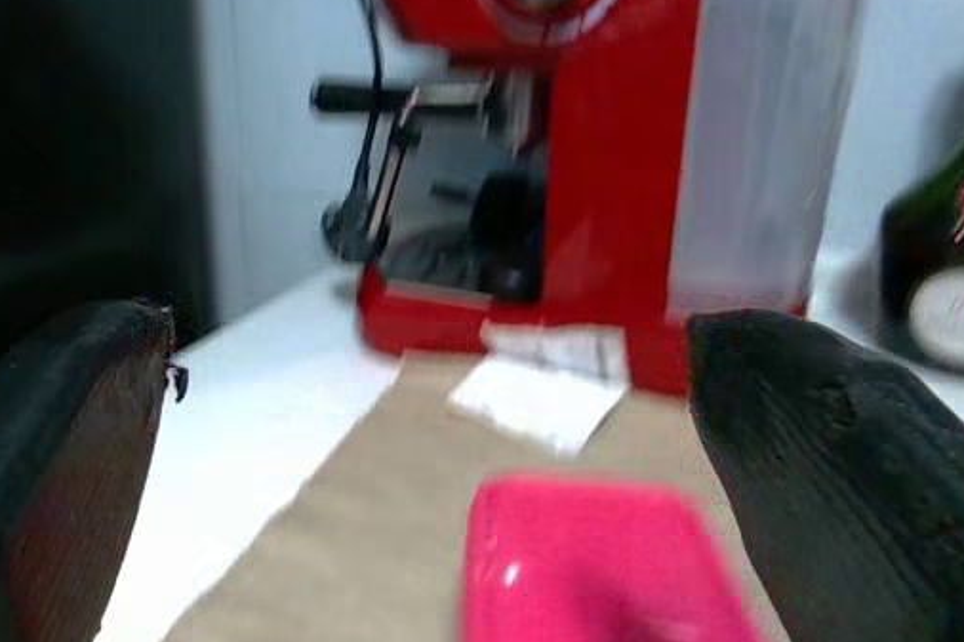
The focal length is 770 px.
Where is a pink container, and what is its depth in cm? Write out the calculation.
Position in the image: (595, 614)
Edges: (461, 597), (740, 597)
Apparent size = 740 - 461 = 279 px
Real size ≈ 6.4 cm
Distance from the camera = focal length × real size / apparent size = 770 × 6.4 / 279 = 17.7 cm
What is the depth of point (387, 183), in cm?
45.8
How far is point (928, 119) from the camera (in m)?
0.501
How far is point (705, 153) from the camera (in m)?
0.369
